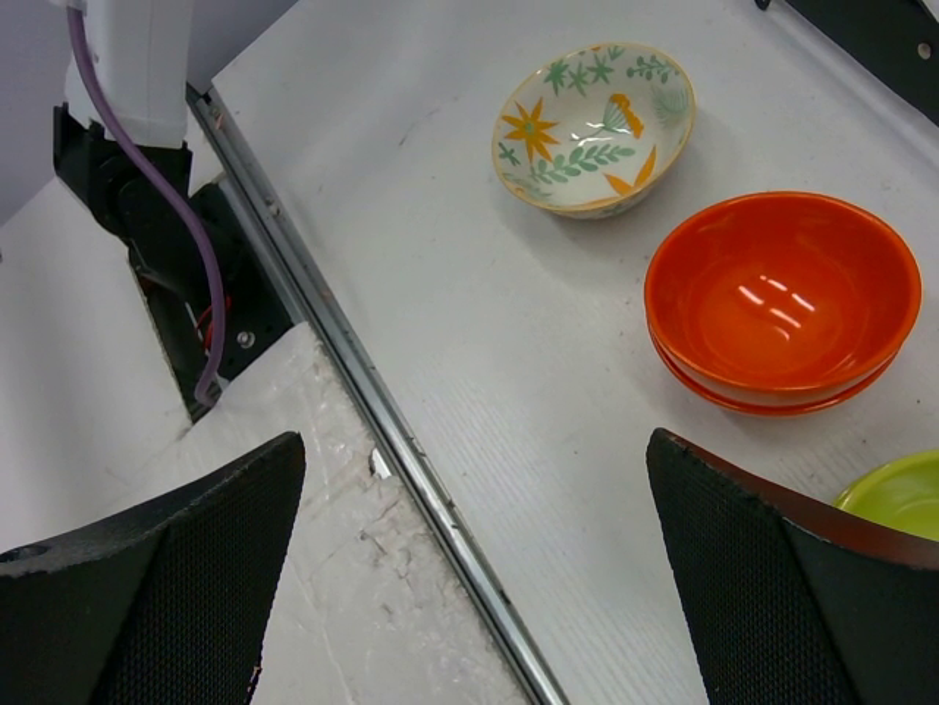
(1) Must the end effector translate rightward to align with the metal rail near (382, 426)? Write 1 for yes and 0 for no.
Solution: 0
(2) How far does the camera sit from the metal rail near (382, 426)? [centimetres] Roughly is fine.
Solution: 38
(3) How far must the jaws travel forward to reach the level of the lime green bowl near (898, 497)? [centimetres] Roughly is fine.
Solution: 2
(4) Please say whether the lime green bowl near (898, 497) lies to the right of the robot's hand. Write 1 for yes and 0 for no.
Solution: 1
